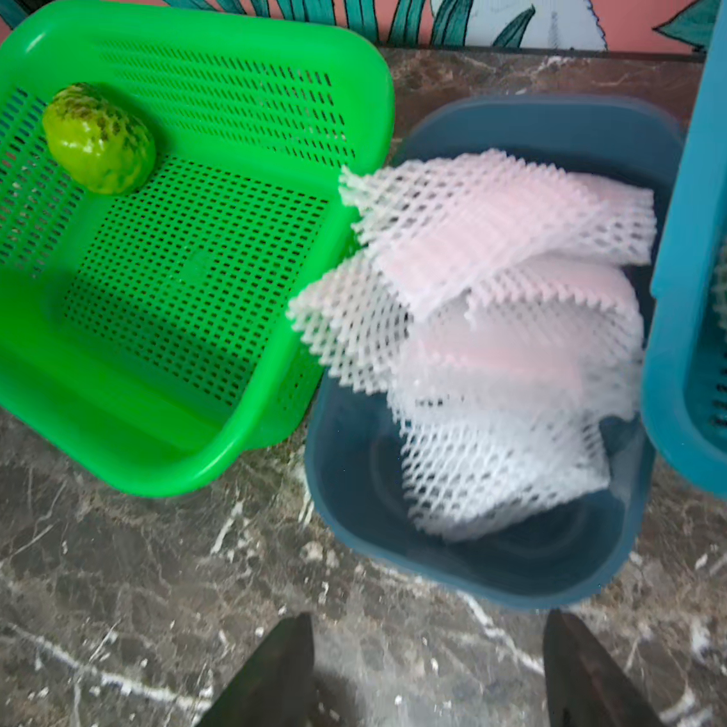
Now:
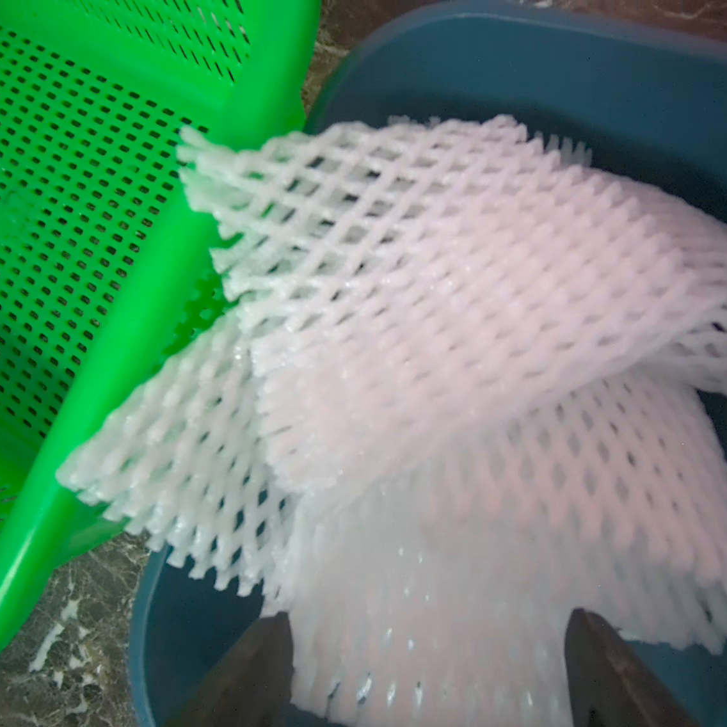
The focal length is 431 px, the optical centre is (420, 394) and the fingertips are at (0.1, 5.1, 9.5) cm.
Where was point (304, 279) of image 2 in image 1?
[398, 230]
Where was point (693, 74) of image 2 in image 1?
[597, 114]
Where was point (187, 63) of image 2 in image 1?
[303, 160]
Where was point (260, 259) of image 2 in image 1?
[377, 222]
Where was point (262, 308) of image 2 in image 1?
[379, 244]
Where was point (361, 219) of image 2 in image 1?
[423, 200]
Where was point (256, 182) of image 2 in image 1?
[373, 188]
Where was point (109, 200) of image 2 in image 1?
[255, 248]
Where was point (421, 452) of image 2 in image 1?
[465, 279]
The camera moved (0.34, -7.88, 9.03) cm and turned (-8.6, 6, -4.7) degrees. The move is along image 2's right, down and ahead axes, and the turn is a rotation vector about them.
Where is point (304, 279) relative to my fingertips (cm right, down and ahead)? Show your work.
In image 1: (398, 230)
Lens distortion: small, but non-square pixels can throw off triangulation
Estimated depth ≈ 9.8 cm
Right of the camera ≈ -2.6 cm
Down from the camera ≈ -2.4 cm
Offset = (right, down, depth) - fingertips = (-2.6, -2.4, 9.8) - (0.1, 5.1, 9.5) = (-2.7, -7.5, 0.3) cm
Would closing now pinch that exact spot? no
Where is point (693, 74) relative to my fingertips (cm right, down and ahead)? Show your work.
In image 1: (597, 114)
Lens distortion: small
Corrected for the turn = (597, 114) rotated by (8.6, -6, 4.7) degrees = (589, 42)
Shift in x = 589 - 693 = -104 px
Pixels from centre = 589 - 420 = 169 px
Depth = (focal length * move right - pixels from centre * move ahead) / shift = (431 * 0.34 - 169 * 9.03) / (-104) = (146.54 - 1526.07) / (-104) = -1379.53 / (-104) = 13.3 cm
Right of the camera ≈ 8.4 cm
Down from the camera ≈ -9.3 cm
Offset = (right, down, depth) - fingertips = (8.4, -9.3, 13.3) - (0.1, 5.1, 9.5) = (8.3, -14.4, 3.8) cm
Would closing now pinch that exact spot? no
